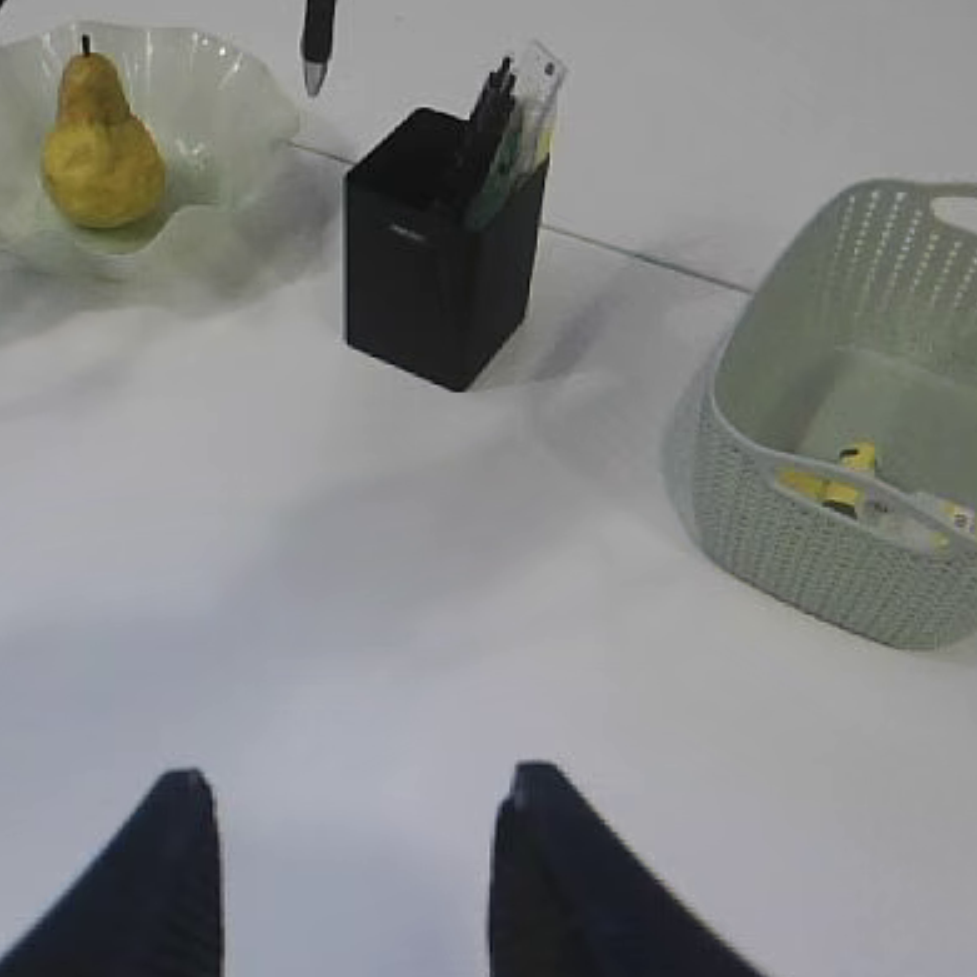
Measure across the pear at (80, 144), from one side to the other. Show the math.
Actual size ~ 5.8 cm
Edge pixels: (42, 164), (136, 117)
Size in pixels = sqrt((136 - 42)**2 + (164 - 117)**2) = 105 px
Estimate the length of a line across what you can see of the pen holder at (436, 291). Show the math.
Actual size ~ 9.6 cm
Edge pixels: (346, 233), (531, 265)
Size in pixels = sqrt((531 - 346)**2 + (265 - 233)**2) = 188 px
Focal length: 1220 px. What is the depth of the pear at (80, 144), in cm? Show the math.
Distance from the camera = focal length * actual size / size in pixels = 1220 * 5.8 / 105 = 67.4 cm
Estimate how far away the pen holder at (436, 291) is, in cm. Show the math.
Distance from the camera = focal length * actual size / size in pixels = 1220 * 9.6 / 188 = 62.3 cm
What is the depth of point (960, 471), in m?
0.590
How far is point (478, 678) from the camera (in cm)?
51.9
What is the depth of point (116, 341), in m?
0.657
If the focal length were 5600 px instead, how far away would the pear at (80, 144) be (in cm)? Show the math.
Distance from the camera = focal length * actual size / size in pixels = 5600 * 5.8 / 105 = 309.3 cm
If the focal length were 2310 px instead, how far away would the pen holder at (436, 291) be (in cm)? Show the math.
Distance from the camera = focal length * actual size / size in pixels = 2310 * 9.6 / 188 = 118.0 cm
